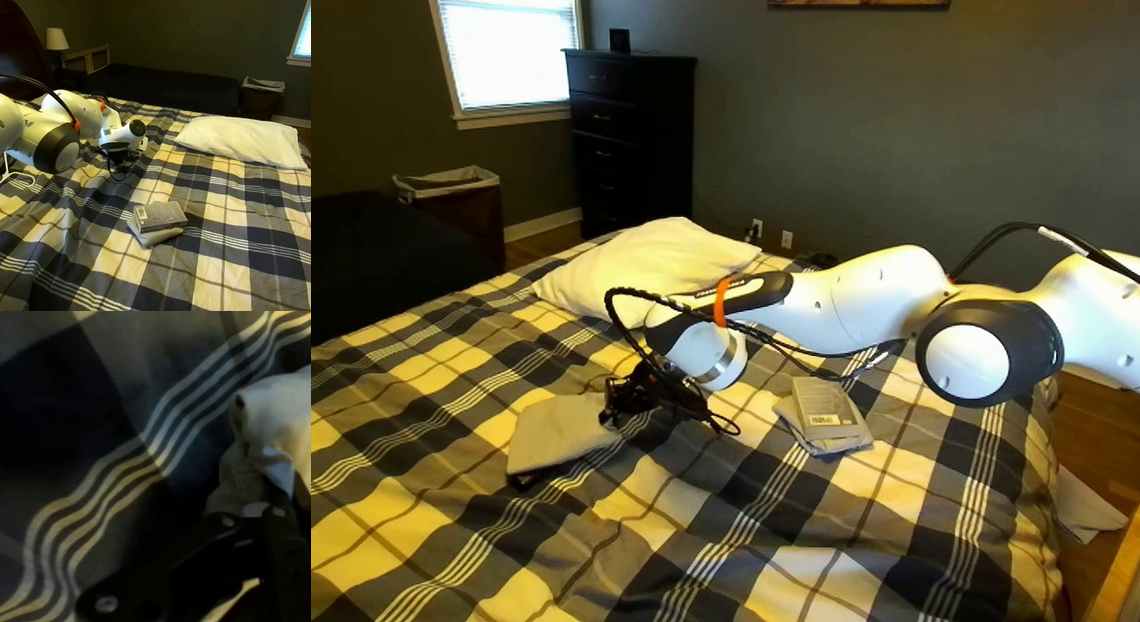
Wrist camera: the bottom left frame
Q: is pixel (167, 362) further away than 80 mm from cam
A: Yep
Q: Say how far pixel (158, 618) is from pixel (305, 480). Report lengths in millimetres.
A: 104 mm
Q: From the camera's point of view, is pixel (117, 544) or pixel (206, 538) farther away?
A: Pixel (117, 544)
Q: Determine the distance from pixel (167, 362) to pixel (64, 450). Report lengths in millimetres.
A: 65 mm
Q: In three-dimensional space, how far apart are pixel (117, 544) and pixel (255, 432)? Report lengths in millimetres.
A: 101 mm
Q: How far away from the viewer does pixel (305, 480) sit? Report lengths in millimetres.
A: 160 mm
